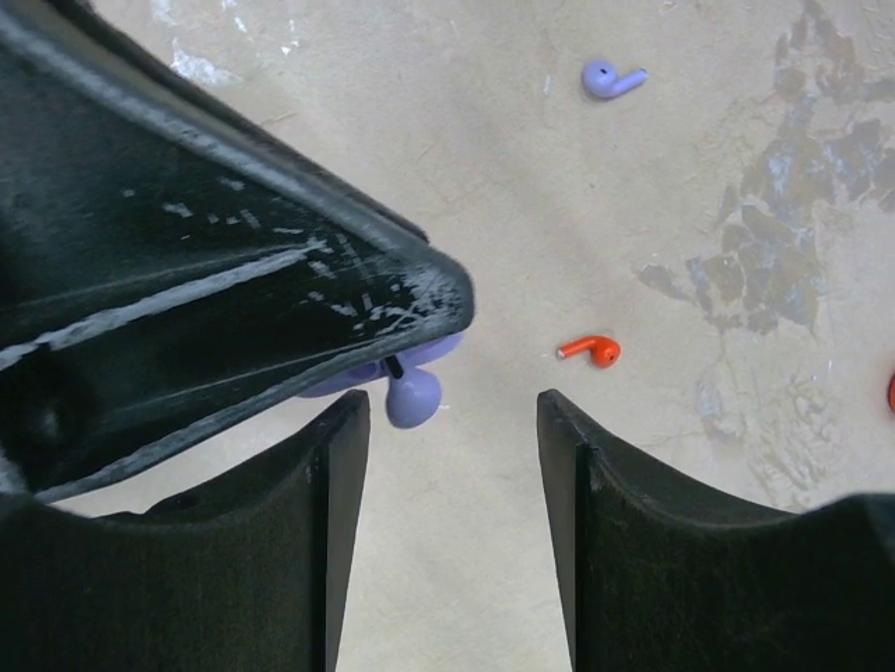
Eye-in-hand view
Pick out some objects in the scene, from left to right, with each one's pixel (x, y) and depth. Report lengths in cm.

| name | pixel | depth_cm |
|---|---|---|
| purple earbud | [414, 395] | 13.2 |
| purple plastic object | [414, 395] | 13.2 |
| purple earbud | [600, 79] | 26.1 |
| red object | [603, 350] | 28.5 |

